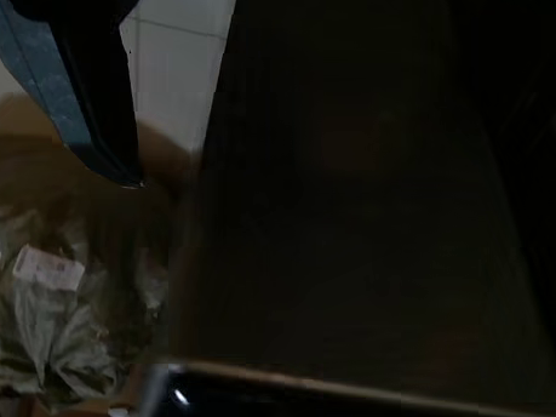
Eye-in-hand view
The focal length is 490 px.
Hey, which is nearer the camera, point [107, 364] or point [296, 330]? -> Point [296, 330]
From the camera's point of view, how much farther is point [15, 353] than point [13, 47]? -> 691 mm
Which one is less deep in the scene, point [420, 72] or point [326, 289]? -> Point [326, 289]
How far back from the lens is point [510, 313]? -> 72 mm
